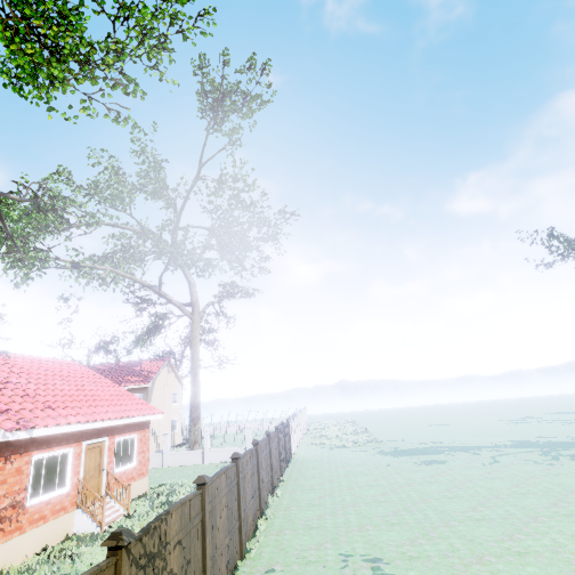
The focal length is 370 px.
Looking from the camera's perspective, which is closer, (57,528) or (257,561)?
(257,561)

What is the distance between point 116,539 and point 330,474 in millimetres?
17435

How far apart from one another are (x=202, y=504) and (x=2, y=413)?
765cm

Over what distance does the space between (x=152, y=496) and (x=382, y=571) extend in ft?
41.4

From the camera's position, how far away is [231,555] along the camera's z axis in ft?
30.7

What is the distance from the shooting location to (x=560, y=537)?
1018cm

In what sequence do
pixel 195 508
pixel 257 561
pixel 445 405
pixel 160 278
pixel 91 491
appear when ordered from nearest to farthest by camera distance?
1. pixel 195 508
2. pixel 257 561
3. pixel 91 491
4. pixel 160 278
5. pixel 445 405

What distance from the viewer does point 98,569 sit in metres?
4.17

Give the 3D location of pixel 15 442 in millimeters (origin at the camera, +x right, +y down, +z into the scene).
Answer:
(-8344, 4686, 11037)

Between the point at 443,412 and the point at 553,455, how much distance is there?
43.1 metres

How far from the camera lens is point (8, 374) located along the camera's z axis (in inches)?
541

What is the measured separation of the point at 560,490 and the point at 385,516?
6.88m

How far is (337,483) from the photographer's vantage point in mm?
17921

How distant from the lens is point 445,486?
626 inches

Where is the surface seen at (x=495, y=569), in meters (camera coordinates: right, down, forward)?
(4.60, 6.26, 8.74)

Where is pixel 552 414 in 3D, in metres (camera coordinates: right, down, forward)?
(29.62, 14.11, 43.38)

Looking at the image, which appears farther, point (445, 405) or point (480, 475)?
point (445, 405)

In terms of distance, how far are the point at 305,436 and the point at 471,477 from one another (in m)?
25.4

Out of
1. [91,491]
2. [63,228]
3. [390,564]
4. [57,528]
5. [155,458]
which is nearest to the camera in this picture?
[390,564]

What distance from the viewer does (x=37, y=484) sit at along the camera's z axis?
38.7 ft

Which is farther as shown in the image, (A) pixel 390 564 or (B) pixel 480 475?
(B) pixel 480 475

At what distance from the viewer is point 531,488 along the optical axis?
14695 mm

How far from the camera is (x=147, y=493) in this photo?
60.2 ft
